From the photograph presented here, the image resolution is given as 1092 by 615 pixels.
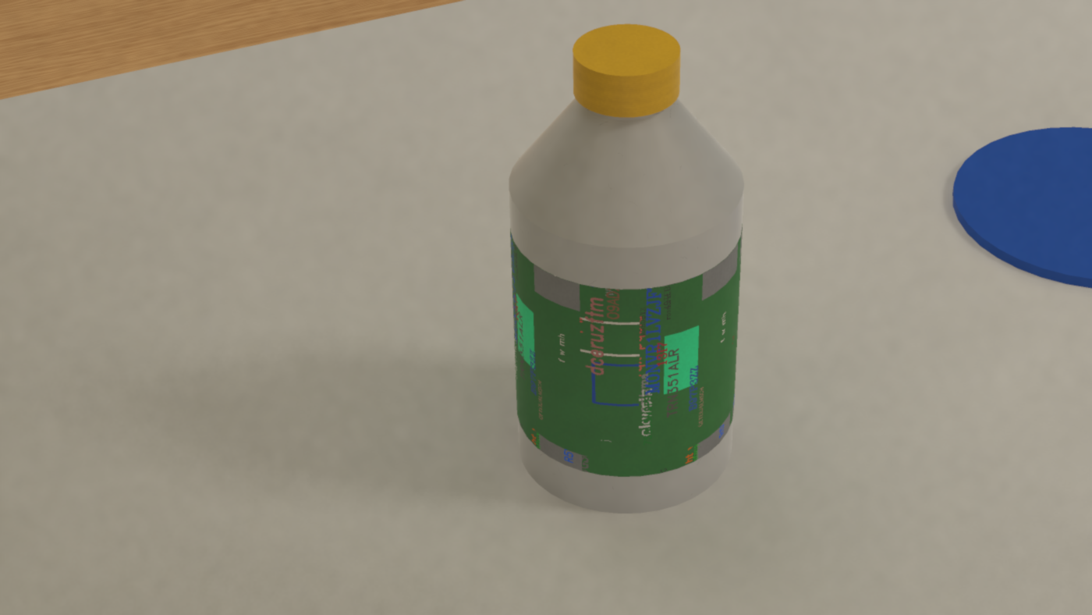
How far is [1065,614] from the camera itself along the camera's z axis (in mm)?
556

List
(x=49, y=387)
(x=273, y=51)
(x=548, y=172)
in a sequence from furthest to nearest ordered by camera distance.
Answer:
(x=273, y=51) > (x=49, y=387) > (x=548, y=172)

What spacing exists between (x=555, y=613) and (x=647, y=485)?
0.052 metres

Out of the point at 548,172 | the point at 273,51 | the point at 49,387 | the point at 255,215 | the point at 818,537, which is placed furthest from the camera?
the point at 273,51

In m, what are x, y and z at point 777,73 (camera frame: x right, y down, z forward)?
(0.097, -0.098, 0.811)

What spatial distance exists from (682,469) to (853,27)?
0.320 m

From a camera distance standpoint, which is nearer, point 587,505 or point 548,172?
point 548,172

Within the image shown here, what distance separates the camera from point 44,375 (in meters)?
0.656

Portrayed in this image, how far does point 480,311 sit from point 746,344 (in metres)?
0.094

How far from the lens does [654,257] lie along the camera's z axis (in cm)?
53.8

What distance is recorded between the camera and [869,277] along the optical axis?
692 millimetres

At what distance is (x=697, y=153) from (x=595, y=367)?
0.069 metres

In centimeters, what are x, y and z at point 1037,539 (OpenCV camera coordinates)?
(14.7, 7.0, 58.1)

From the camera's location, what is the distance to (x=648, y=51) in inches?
21.11

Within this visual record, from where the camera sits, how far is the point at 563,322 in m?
0.558

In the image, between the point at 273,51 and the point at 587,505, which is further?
the point at 273,51

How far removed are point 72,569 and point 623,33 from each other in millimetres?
228

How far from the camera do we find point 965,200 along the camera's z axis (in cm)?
72.3

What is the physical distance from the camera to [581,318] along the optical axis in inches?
21.78

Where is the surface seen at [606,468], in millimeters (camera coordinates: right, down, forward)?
(18, 49, 584)

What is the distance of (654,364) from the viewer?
1.840 feet

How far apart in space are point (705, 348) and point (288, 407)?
0.152 metres

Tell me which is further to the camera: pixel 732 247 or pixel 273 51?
pixel 273 51
